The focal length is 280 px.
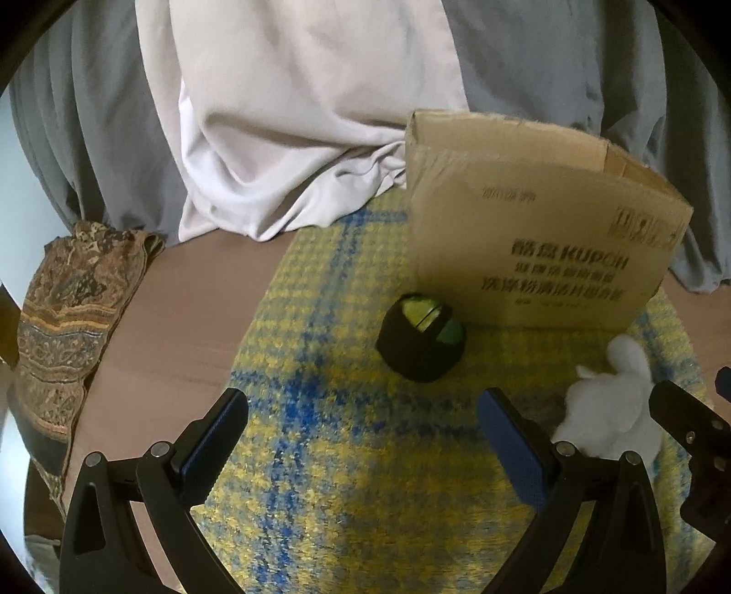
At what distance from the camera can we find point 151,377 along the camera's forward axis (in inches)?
9.98

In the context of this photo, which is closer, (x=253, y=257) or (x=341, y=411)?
(x=341, y=411)

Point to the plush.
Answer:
(608, 402)

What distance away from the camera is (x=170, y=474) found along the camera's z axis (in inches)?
2.20

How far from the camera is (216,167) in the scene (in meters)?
0.300

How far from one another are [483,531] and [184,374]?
0.990 feet

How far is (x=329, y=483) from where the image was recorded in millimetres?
167

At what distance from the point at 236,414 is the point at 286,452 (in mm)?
110

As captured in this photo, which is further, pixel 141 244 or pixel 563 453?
pixel 141 244

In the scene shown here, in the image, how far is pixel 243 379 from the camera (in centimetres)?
23.2

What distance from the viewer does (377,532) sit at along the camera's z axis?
13.9 cm

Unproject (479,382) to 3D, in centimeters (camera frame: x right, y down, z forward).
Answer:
(9.1, 5.6, 20.1)

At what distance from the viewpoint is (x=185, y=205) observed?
1.443 feet

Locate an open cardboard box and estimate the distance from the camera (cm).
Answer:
[539,229], 14.7 cm

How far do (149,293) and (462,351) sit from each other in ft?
1.525

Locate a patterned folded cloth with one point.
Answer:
[69,311]

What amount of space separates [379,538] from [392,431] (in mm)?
78

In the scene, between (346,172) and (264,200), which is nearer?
(264,200)

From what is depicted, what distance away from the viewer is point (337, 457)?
0.586 feet

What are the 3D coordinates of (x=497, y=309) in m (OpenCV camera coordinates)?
(0.110, -0.001, 0.211)
